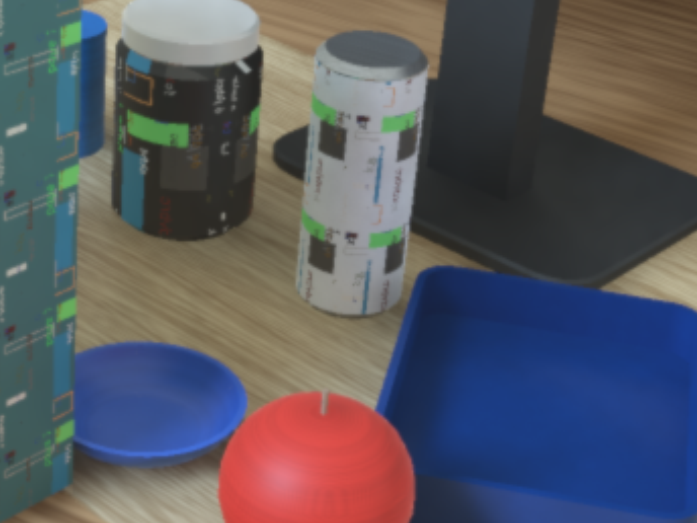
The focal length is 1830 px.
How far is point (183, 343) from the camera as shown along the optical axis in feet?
2.85

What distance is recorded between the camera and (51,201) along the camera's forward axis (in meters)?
0.69

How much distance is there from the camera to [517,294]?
35.30 inches

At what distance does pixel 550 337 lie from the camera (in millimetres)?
897

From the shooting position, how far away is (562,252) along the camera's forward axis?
0.96m

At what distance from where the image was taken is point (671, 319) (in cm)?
88.7
